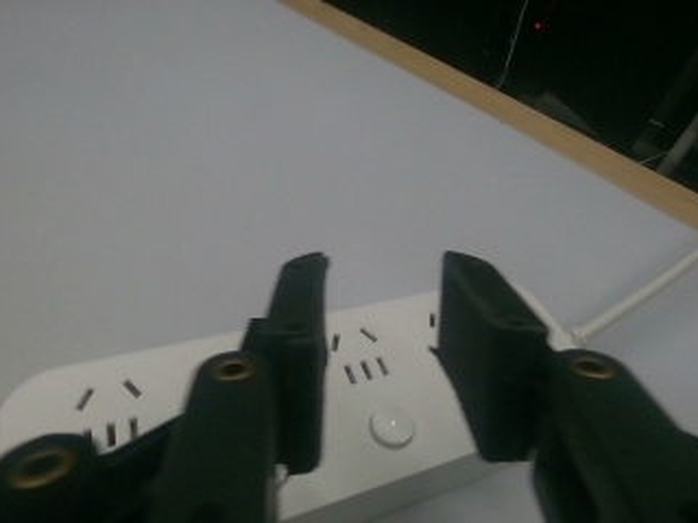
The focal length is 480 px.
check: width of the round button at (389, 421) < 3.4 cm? yes
